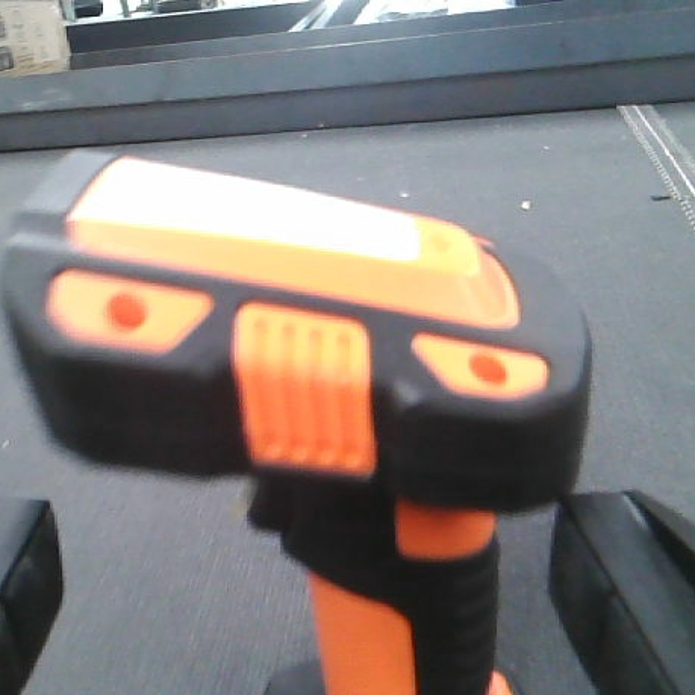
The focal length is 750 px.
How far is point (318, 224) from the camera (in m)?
0.139
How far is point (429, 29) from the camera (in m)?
0.907
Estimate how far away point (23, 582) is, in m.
0.094
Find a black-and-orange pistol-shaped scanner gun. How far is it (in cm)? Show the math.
Pixel: (352, 355)
Edge pixels: (41, 407), (527, 508)
Size in pixels = √((527 − 41)² + (508 − 407)²) = 496 px
True size ≈ 7.9 cm
Distance = focal length × true size / size in pixels = 750 × 7.9 / 496 = 11.9 cm
